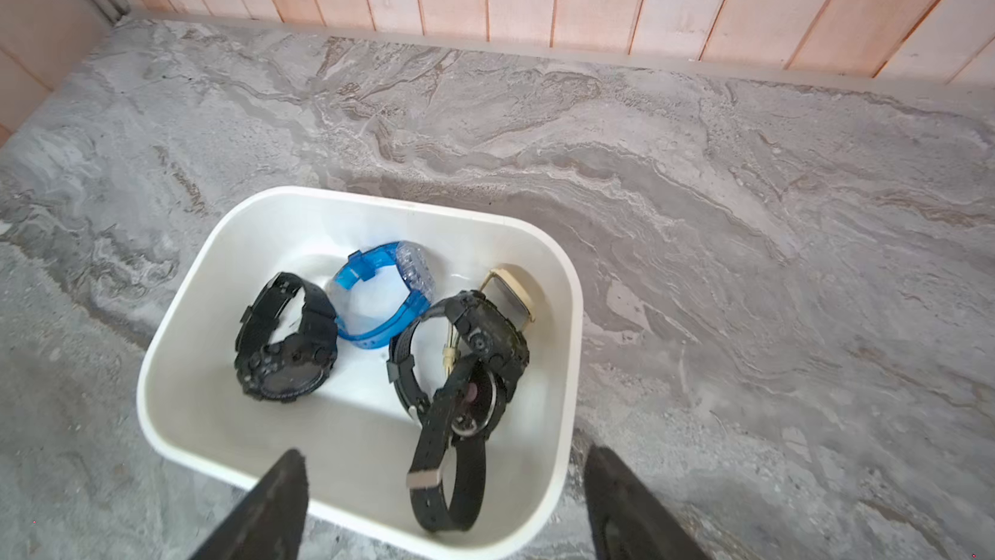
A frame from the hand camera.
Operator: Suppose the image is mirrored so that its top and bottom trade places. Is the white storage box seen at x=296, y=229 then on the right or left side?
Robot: left
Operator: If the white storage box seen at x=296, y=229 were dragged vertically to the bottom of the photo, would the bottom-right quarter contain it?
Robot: no
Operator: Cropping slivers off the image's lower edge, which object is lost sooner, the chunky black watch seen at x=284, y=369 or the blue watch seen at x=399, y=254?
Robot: the chunky black watch
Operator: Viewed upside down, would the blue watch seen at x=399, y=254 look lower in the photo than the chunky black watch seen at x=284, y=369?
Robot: yes
